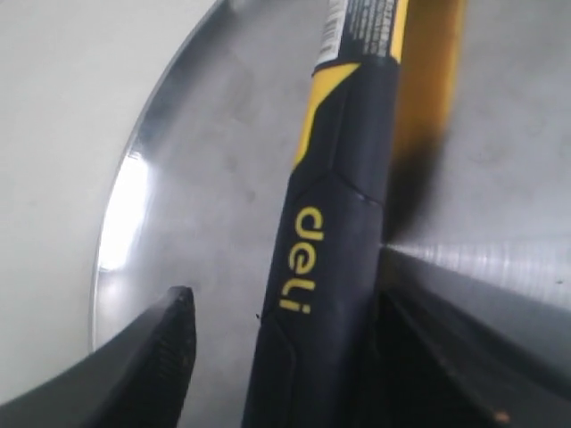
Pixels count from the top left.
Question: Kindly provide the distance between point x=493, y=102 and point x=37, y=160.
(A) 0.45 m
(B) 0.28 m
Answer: B

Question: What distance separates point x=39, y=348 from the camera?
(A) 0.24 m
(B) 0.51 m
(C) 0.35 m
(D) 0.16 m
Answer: A

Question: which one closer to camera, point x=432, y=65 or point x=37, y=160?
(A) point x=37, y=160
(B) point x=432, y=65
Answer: B

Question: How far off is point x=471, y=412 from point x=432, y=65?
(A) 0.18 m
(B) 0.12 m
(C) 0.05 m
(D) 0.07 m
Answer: B

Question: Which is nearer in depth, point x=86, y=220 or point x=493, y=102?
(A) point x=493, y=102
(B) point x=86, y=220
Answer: A

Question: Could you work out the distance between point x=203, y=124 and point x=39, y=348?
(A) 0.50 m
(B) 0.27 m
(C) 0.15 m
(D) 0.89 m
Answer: C

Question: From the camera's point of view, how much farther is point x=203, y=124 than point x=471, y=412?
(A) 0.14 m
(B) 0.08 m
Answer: A

